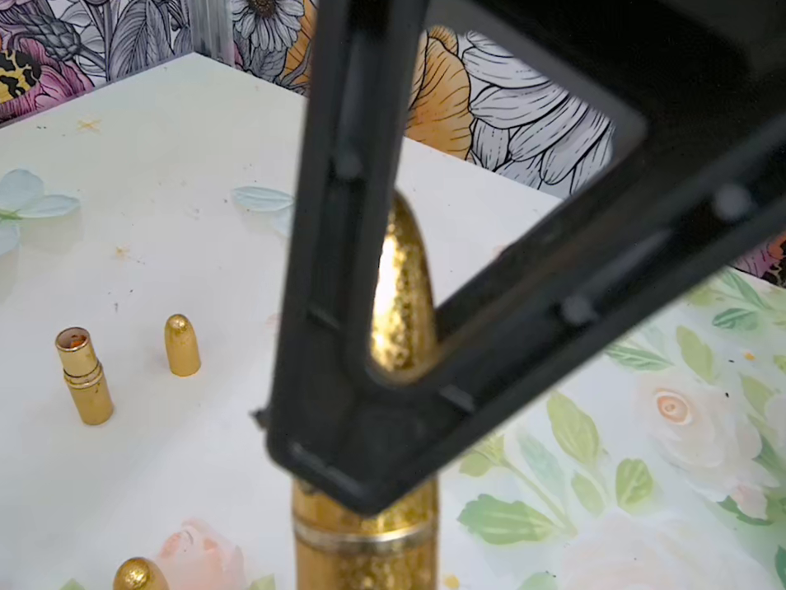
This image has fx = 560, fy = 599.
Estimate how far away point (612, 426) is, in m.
0.37
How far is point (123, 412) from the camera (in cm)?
33.9
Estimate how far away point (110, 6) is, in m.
0.63
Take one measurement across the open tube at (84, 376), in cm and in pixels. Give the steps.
Actual span ≈ 6.1 cm
Edge pixels: (70, 327), (98, 425)
Span in pixels = √((98 - 70)² + (425 - 327)²) = 102 px
